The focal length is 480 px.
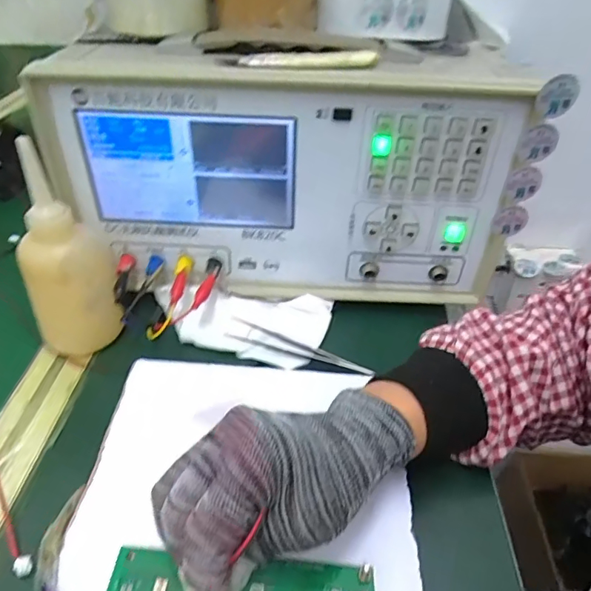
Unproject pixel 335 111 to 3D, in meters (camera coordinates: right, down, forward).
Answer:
(0.027, -0.127, 0.333)

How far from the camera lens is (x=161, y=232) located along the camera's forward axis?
15.81 inches

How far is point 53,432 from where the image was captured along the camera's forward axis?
0.335 meters

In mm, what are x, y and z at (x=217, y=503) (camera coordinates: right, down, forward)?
(-34, 91, 210)

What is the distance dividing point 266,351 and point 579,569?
82.4cm

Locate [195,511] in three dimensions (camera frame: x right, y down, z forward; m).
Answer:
(-0.044, 0.095, 0.213)

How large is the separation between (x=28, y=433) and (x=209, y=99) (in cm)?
26.2

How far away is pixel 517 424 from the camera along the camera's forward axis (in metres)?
0.296

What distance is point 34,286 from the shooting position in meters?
0.351

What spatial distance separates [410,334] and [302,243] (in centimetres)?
12.8

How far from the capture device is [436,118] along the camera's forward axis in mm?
334

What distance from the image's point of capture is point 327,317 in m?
0.416

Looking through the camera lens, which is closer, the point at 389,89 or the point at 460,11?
the point at 389,89

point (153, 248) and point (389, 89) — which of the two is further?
point (153, 248)

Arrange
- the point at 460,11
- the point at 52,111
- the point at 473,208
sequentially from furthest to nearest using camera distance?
the point at 460,11
the point at 473,208
the point at 52,111

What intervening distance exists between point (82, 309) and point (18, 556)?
0.163 metres

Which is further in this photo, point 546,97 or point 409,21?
point 409,21

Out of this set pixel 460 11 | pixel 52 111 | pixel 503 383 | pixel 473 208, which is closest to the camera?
pixel 503 383

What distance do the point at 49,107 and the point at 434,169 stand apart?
10.93 inches

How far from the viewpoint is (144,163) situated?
0.366 meters

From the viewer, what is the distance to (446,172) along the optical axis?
1.171ft

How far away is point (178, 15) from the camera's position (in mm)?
385

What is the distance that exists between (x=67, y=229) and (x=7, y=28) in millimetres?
319
